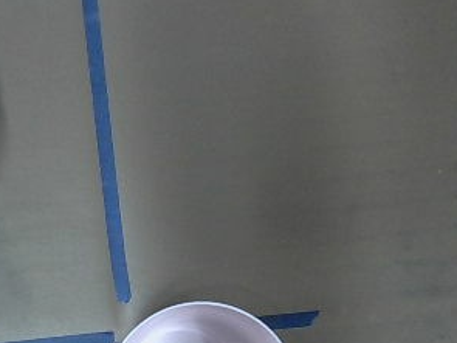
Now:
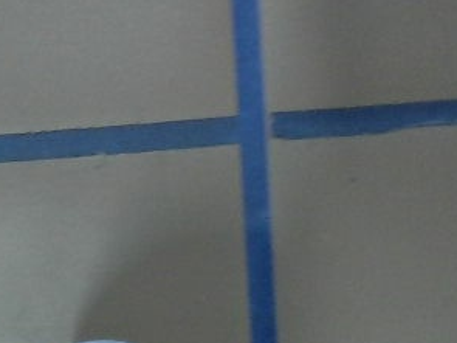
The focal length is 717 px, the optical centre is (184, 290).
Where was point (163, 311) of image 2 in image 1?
[39, 75]
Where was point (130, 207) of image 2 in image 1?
[17, 13]
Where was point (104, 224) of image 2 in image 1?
[3, 23]
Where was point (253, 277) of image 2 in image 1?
[90, 53]
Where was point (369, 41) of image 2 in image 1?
out of view
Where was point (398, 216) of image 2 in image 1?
[173, 16]
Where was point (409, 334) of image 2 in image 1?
[183, 87]
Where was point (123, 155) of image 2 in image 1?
out of view
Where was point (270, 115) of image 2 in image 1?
out of view
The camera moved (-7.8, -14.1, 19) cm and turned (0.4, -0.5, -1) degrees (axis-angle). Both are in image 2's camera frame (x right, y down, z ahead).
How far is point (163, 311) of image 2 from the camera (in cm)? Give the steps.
Match in image 1: (39, 75)
Lens distortion: small
Without the rotation = (39, 75) rotated by (-0.4, 0.5, 1) degrees = (50, 78)
Parallax in y = 78 - 311 = -233 px
Pixels from centre = 78 - 290 = -212 px
Depth = (focal length × move down - pixels from centre × move ahead) / parallax = (717 × (-14.1) - (-212) × 19) / (-233) = (-10109.7 - (-4028)) / (-233) = -6081.7 / (-233) = 26.1 cm
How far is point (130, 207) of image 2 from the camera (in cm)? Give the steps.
Match in image 1: (17, 13)
Lens distortion: small
Without the rotation = (17, 13) rotated by (-0.4, 0.5, 1) degrees = (29, 16)
Parallax in y = 16 - 207 = -191 px
Pixels from centre = 16 - 290 = -274 px
Depth = (focal length × move down - pixels from centre × move ahead) / parallax = (717 × (-14.1) - (-274) × 19) / (-191) = (-10109.7 - (-5206)) / (-191) = -4903.7 / (-191) = 25.7 cm
